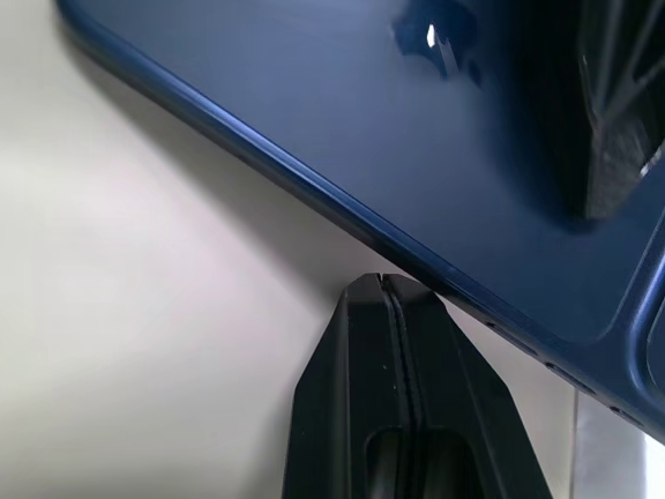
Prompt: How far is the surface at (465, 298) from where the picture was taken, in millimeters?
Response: About 80 mm

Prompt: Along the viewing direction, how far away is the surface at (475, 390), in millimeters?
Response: About 62 mm

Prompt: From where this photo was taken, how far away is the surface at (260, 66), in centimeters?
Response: About 7.4 cm

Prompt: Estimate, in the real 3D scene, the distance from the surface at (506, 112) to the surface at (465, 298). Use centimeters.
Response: About 3.5 cm

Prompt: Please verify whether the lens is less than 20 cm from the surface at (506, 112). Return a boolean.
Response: True

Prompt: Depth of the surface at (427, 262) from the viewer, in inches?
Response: About 3.0 in

